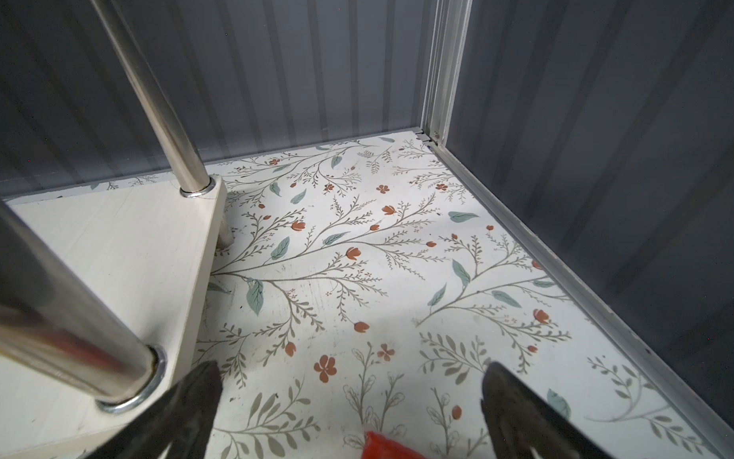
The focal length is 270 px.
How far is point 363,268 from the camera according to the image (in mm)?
256

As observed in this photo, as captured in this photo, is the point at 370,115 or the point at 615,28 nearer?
the point at 615,28

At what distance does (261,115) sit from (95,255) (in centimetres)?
30.0

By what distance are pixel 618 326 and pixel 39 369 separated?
0.40m

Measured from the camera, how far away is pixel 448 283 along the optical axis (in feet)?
0.81

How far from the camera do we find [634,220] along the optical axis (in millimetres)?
243

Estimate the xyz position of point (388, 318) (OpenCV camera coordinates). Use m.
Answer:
(0.017, 0.068, 0.222)

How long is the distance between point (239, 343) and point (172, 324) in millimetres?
71

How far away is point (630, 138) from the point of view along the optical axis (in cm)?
23.4

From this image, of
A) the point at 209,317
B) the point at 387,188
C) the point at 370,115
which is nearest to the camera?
the point at 209,317

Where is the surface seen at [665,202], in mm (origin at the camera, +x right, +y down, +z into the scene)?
(231, -20, 222)

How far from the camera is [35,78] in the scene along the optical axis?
0.998 feet

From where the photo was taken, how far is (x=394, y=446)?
16.2cm

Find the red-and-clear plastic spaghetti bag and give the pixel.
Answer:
(391, 452)

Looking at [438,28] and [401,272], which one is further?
[438,28]

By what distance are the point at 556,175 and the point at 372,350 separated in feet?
0.88

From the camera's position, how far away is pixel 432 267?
258 mm

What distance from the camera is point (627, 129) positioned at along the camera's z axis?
23.5 centimetres
